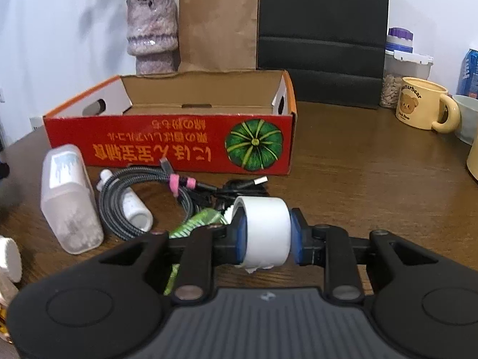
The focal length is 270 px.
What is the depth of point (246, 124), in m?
0.266
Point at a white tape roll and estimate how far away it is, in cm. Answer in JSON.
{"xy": [264, 234], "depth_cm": 11.4}
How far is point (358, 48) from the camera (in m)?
0.482
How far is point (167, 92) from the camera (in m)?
0.487
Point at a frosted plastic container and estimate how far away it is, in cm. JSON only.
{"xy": [70, 200], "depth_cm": 15.7}
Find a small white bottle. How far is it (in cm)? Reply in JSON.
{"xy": [133, 208], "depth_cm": 19.5}
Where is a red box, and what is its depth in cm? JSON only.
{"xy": [167, 142], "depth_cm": 27.8}
